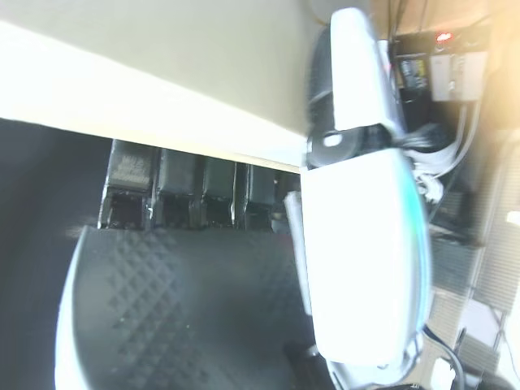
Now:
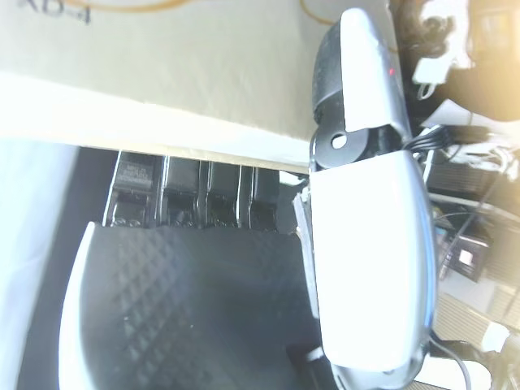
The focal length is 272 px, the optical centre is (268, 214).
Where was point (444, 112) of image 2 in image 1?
hidden
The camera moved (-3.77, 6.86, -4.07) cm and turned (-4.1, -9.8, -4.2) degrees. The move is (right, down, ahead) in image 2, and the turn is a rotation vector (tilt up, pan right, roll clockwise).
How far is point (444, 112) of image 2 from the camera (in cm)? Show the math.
Match in image 1: hidden, so can't triangulate
Depth ≈ 88.8 cm
